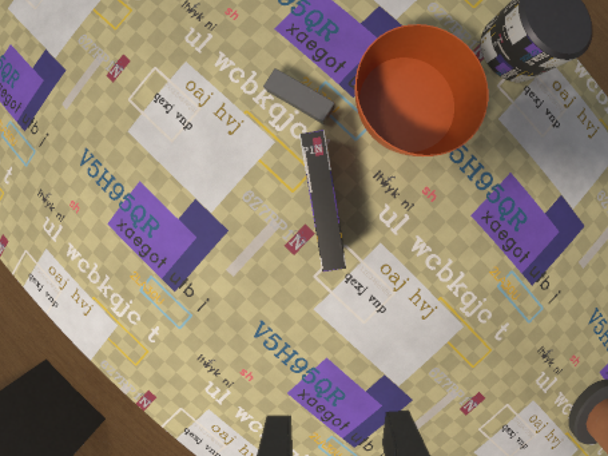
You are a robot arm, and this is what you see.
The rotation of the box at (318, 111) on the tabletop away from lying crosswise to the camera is 32 degrees.
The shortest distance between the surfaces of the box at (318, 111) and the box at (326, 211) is 1.4 centimetres.
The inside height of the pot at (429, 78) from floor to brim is 7.9 centimetres.
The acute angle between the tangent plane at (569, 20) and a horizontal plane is 0 degrees.
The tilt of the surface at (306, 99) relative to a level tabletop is 1 degree.
